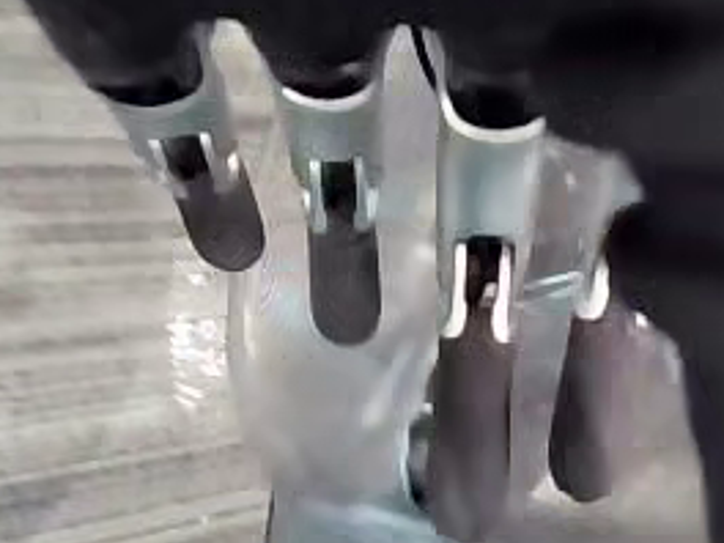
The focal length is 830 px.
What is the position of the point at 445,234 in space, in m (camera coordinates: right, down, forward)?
(0.014, -0.006, 0.139)

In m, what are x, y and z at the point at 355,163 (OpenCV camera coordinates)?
(-0.001, -0.016, 0.136)

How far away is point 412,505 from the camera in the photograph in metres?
0.169

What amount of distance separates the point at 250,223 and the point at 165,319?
1.454 ft

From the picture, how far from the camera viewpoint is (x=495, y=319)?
0.136m

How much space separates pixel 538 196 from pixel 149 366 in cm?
47.5

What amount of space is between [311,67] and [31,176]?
1.631 ft

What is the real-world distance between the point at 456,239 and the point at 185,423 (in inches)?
18.92

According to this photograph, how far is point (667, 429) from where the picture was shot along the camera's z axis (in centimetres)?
14.0

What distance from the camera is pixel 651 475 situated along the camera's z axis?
0.141 meters

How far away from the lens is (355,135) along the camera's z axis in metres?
0.142

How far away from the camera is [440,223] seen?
0.141 metres

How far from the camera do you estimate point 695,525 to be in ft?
0.444

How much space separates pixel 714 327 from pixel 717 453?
12mm

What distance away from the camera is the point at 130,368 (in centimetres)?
57.3

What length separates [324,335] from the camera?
0.541ft

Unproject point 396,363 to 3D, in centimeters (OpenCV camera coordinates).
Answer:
(0.7, 1.9, 17.2)
